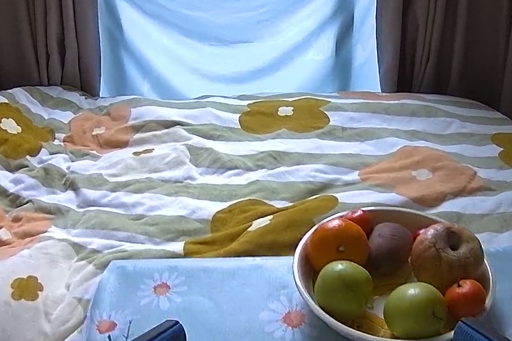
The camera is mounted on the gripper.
Input: Is the green apple at <416, 309> nearer to the camera than the white bowl, or the other way round?
Output: green apple
Input: Ignore everything else; how wide is the green apple at <416, 309> in centimeters?
Output: 5.6
